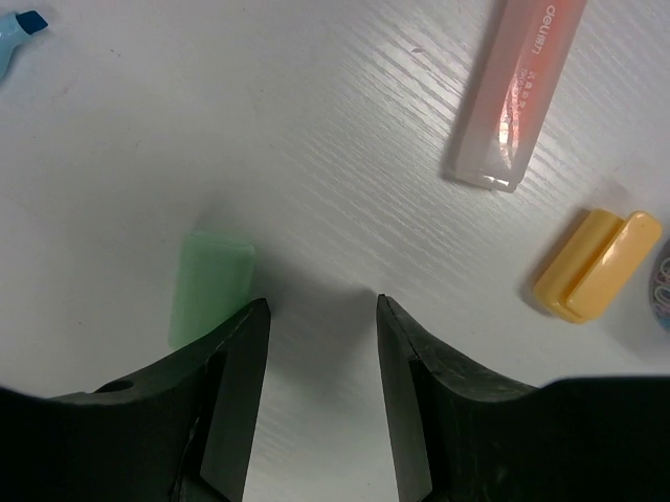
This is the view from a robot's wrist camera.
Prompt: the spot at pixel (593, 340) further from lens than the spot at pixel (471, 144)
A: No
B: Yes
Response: B: Yes

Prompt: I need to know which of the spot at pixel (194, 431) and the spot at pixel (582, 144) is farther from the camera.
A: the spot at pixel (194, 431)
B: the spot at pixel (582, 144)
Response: B: the spot at pixel (582, 144)

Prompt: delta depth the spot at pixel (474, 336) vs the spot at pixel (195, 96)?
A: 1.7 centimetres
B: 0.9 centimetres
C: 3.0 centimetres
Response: C: 3.0 centimetres

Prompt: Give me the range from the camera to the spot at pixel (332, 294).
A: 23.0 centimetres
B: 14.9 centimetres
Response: B: 14.9 centimetres

